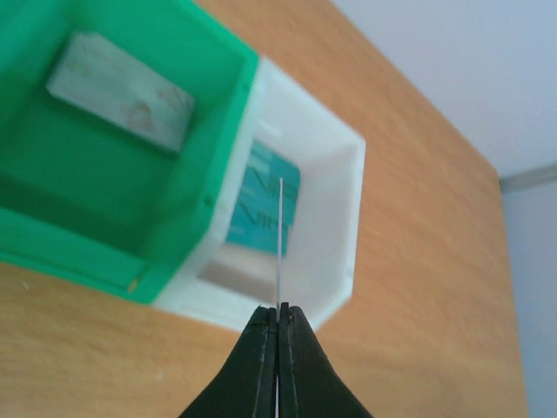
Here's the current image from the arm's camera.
**Question:** how far between the point at x=213, y=175 and the point at x=107, y=387
(Unit: centimeters)
**Answer:** 14.4 centimetres.

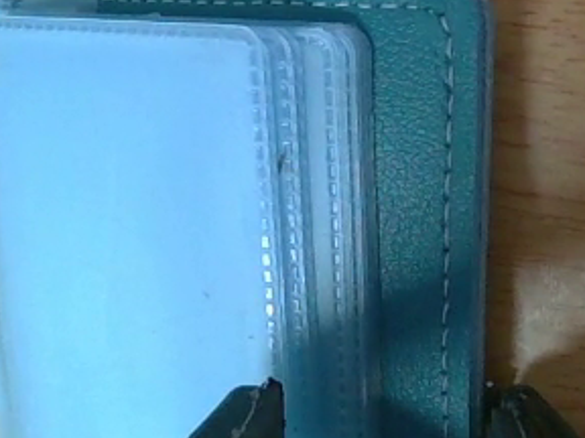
**Question:** how far between the point at x=250, y=432 and the point at x=212, y=286
(Unit: centimeters)
**Answer:** 2.1 centimetres.

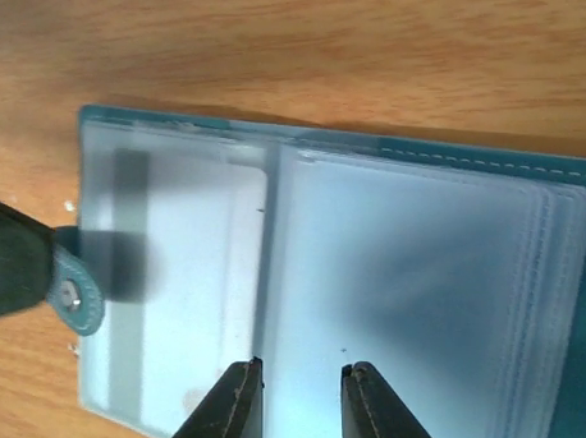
**Question:** how far between the point at x=301, y=199 and the point at x=140, y=405
(Unit: centimeters)
**Answer:** 8.8 centimetres.

